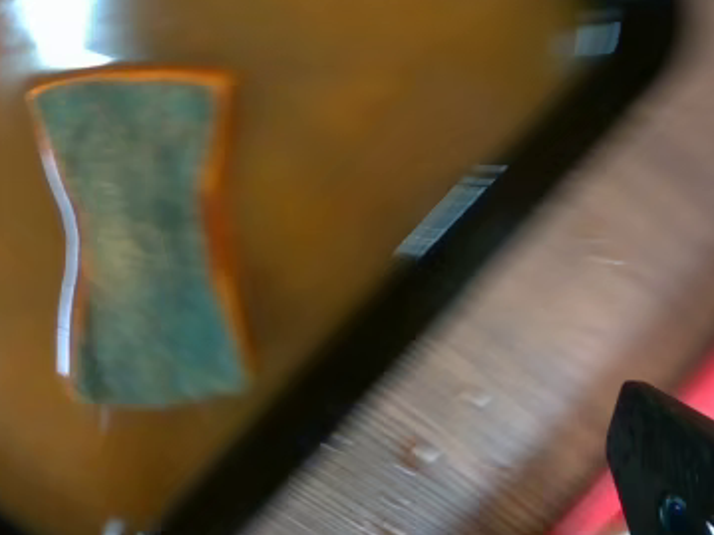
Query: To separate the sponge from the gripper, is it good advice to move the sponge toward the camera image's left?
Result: Yes
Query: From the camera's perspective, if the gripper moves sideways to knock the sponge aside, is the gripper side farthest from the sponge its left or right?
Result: Right
